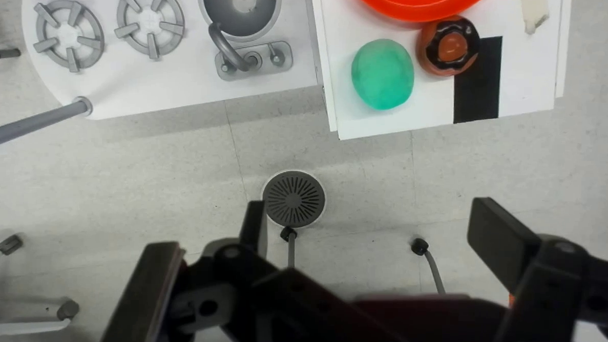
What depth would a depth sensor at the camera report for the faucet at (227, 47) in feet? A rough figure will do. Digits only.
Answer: 2
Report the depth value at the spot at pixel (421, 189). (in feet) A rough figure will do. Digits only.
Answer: 4
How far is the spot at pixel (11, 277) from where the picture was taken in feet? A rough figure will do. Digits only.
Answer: 5
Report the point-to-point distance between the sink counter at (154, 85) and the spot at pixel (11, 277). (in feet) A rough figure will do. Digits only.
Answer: 4
